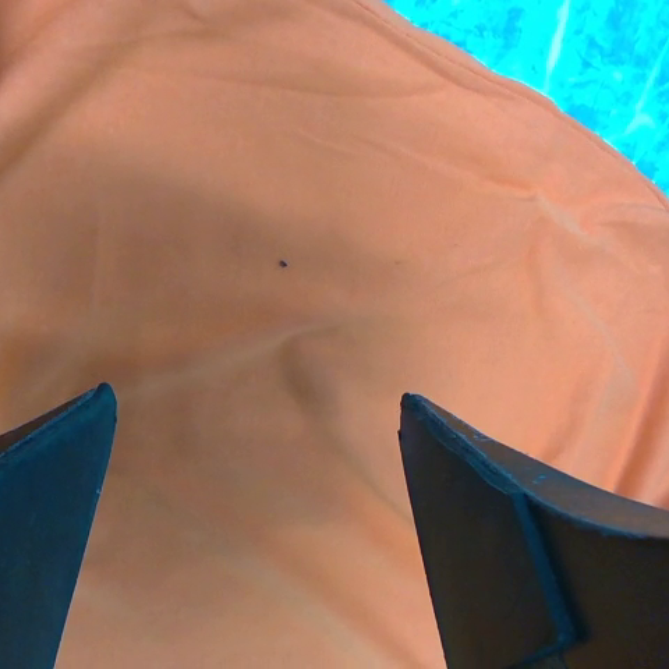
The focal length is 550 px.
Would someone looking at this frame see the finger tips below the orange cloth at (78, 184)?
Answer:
yes
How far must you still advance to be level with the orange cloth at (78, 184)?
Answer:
roughly 5.3cm
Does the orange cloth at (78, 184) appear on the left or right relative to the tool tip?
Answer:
left
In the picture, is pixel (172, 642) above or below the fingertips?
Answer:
below
